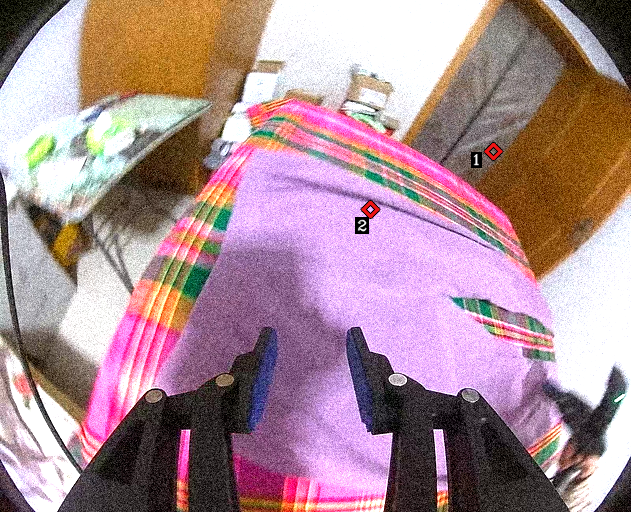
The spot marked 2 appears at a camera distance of 11.4 inches.
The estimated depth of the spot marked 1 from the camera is 49.4 inches.
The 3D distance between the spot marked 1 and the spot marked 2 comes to 69.0 inches.
